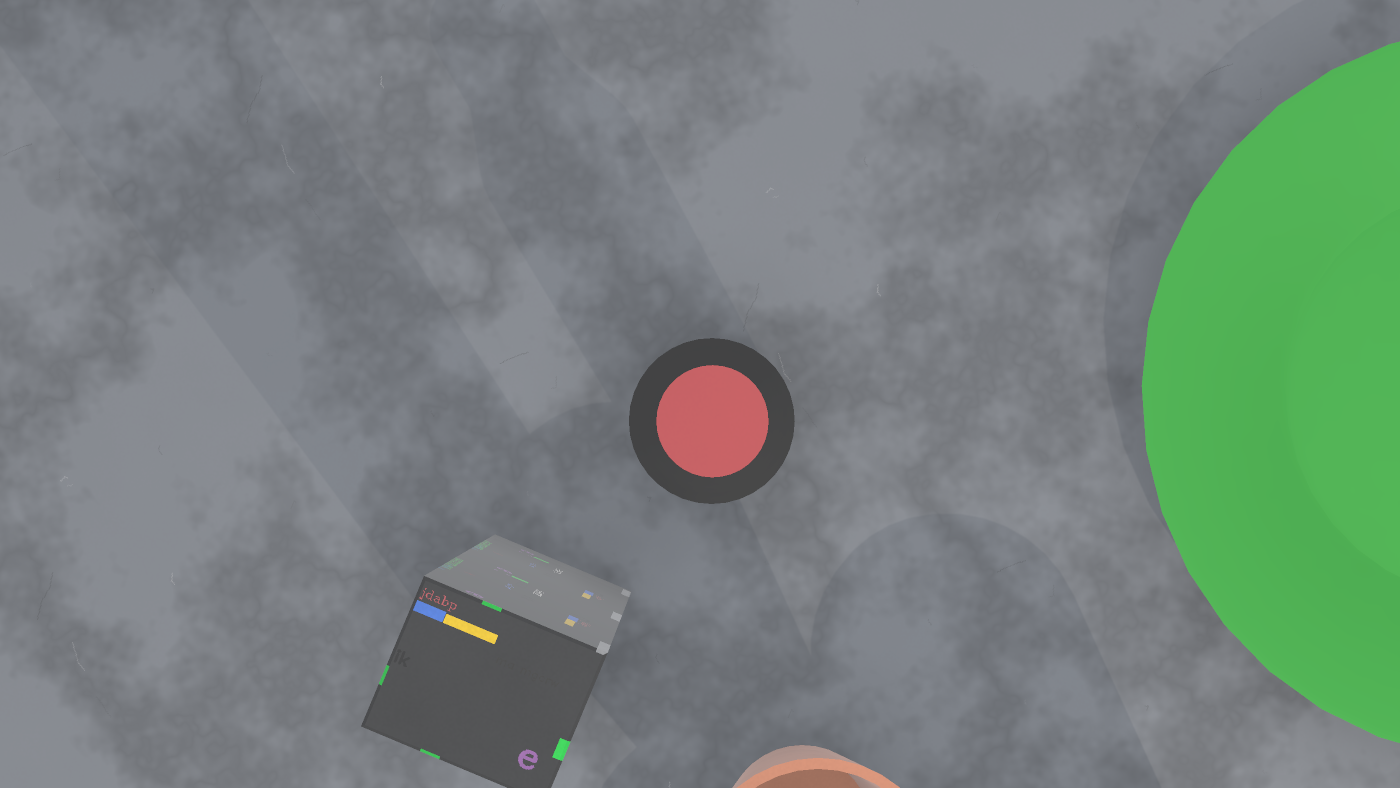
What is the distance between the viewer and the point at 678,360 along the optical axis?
633 mm

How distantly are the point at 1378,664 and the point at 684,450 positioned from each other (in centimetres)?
24.1

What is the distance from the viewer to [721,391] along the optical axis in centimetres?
60.9

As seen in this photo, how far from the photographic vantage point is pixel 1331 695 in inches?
27.36

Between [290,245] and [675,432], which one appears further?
[290,245]

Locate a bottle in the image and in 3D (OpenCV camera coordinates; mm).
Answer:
(711, 421), at (3, 7, 609)

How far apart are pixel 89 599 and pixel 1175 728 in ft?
1.125

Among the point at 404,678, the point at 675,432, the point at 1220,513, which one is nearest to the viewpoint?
the point at 404,678

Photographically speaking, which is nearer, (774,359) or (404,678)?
(404,678)

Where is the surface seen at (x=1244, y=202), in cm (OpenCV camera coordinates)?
(16.7, -5.9, 69.9)

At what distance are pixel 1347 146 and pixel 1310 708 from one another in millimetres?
175

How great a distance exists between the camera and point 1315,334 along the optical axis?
27.99 inches

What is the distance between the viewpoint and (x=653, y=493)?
0.714m

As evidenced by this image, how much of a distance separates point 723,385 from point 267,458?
0.178m

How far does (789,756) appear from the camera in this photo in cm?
64.6

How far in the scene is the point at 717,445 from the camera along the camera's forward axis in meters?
0.609

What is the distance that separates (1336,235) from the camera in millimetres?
709

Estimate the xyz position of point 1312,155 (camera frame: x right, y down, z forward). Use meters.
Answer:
(0.189, -0.073, 0.701)
